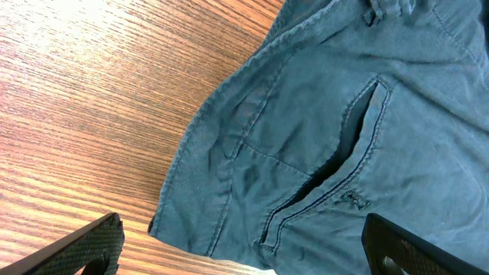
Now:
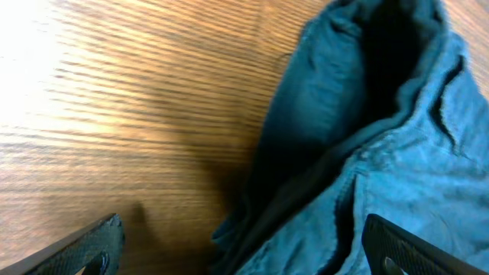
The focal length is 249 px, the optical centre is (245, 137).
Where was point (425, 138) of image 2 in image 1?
out of view
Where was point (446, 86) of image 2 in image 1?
out of view
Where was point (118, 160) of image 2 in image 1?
[227, 29]
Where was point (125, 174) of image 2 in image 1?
[228, 44]
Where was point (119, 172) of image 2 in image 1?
[224, 40]
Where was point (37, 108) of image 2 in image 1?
out of view
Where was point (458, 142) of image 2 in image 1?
out of view
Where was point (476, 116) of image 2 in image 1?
out of view
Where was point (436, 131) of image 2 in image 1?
out of view
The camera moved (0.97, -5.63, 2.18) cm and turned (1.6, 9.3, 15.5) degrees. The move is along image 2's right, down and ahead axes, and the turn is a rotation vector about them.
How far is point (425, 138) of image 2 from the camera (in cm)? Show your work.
In image 1: out of view, so can't triangulate
Depth by eye ≈ 21.1 cm
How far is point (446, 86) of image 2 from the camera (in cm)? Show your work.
In image 1: out of view, so can't triangulate
Depth by eye ≈ 21.3 cm
